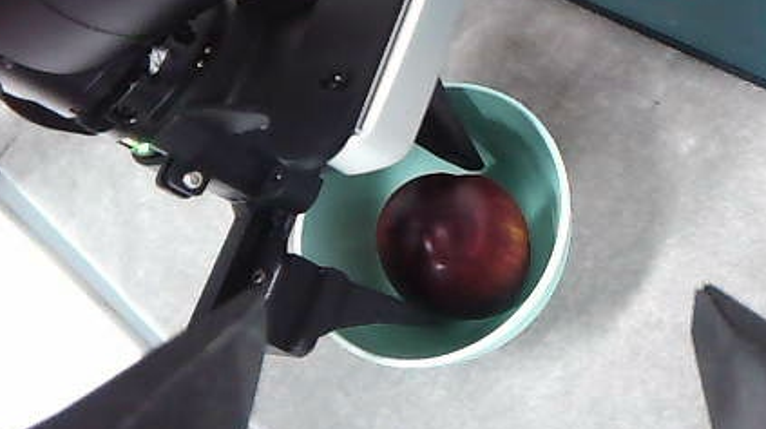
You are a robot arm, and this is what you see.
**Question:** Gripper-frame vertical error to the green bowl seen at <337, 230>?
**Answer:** down 10.2 centimeters

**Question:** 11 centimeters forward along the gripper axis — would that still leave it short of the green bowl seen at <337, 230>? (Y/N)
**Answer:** Y

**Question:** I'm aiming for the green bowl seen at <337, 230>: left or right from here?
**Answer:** left

